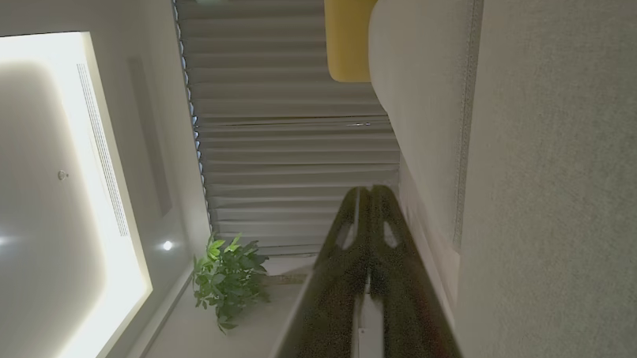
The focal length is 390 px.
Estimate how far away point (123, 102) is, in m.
3.07
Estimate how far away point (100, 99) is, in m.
2.76
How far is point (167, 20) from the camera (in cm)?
330.5
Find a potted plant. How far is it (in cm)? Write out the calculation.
Location: (229, 271)
Edges: (228, 246), (232, 328)
Span in the image = √((232 - 228)² + (328 - 246)²) = 82 px
True span ≈ 69.8 cm
Depth = focal length · true span / span in the image = 390 · 69.8 / 82 = 332.0 cm
